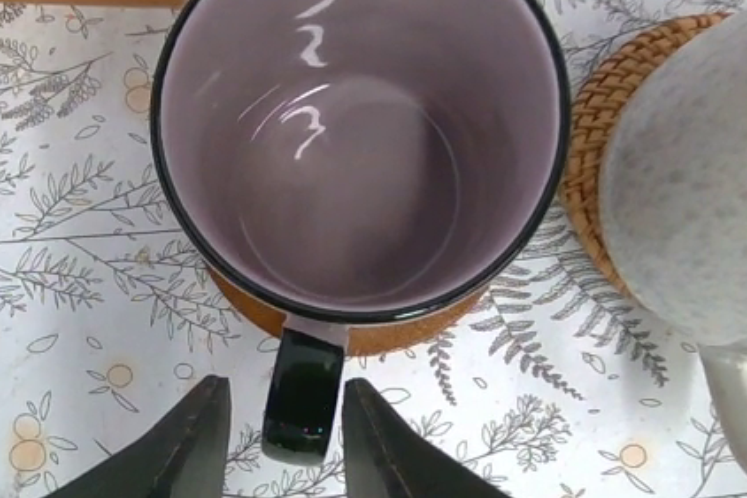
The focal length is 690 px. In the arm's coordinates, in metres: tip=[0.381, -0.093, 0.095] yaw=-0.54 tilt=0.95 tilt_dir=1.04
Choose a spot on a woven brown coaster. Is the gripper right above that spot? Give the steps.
Woven brown coaster: at (600, 101)
Where the gripper would land: (283, 389)
Offset right in the image ≈ 0.104 m
Offset up in the image ≈ 0.093 m
Image right, in the arm's axes = (cos(yaw), sin(yaw)) = (cos(-0.54), sin(-0.54)) = (0.858, -0.514)
Image up, in the arm's axes = (-sin(yaw), cos(yaw)) = (0.514, 0.858)
Move = offset right × image right + offset up × image up = 0.104 × (0.858, -0.514) + 0.093 × (0.514, 0.858) = (0.137, 0.026) m
Goal = tip + move = (0.381, -0.093) + (0.137, 0.026) = (0.518, -0.067) m
Distance to move = √(0.137² + 0.026²) = 0.139 m
Lined up (within 0.02 m)? 0.139 ≥ 0.02, so no
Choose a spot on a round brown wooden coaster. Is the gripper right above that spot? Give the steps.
Round brown wooden coaster: at (369, 339)
Where the gripper would land: (283, 389)
Offset right in the image ≈ 0.025 m
Offset up in the image ≈ 0.013 m
Image right, in the arm's axes = (cos(yaw), sin(yaw)) = (cos(-0.54), sin(-0.54)) = (0.858, -0.514)
Image up, in the arm's axes = (-sin(yaw), cos(yaw)) = (0.514, 0.858)
Move = offset right × image right + offset up × image up = 0.025 × (0.858, -0.514) + 0.013 × (0.514, 0.858) = (0.028, -0.002) m
Goal = tip + move = (0.381, -0.093) + (0.028, -0.002) = (0.409, -0.095) m
Distance to move = √(0.028² + (-0.002)²) = 0.028 m
Lined up (within 0.02 m)? 0.028 ≥ 0.02, so no
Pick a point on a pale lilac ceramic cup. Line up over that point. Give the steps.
Pale lilac ceramic cup: at (360, 110)
Where the gripper would land: (283, 389)
Offset right in the image ≈ 0.020 m
Offset up in the image ≈ 0.077 m
Image right, in the arm's axes = (cos(yaw), sin(yaw)) = (cos(-0.54), sin(-0.54)) = (0.858, -0.514)
Image up, in the arm's axes = (-sin(yaw), cos(yaw)) = (0.514, 0.858)
Move = offset right × image right + offset up × image up = 0.020 × (0.858, -0.514) + 0.077 × (0.514, 0.858) = (0.057, 0.056) m
Goal = tip + move = (0.381, -0.093) + (0.057, 0.056) = (0.438, -0.037) m
Distance to move = √(0.057² + 0.056²) = 0.080 m
Lined up already (within 0.02 m)? 0.080 ≥ 0.02, so no
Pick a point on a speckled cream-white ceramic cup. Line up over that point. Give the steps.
Speckled cream-white ceramic cup: at (730, 206)
Where the gripper would land: (283, 389)
Offset right in the image ≈ 0.098 m
Offset up in the image ≈ 0.040 m
Image right, in the arm's axes = (cos(yaw), sin(yaw)) = (cos(-0.54), sin(-0.54)) = (0.858, -0.514)
Image up, in the arm's axes = (-sin(yaw), cos(yaw)) = (0.514, 0.858)
Move = offset right × image right + offset up × image up = 0.098 × (0.858, -0.514) + 0.040 × (0.514, 0.858) = (0.105, -0.016) m
Goal = tip + move = (0.381, -0.093) + (0.105, -0.016) = (0.486, -0.109) m
Distance to move = √(0.105² + (-0.016)²) = 0.106 m
Lined up already (within 0.02 m)? 0.106 ≥ 0.02, so no
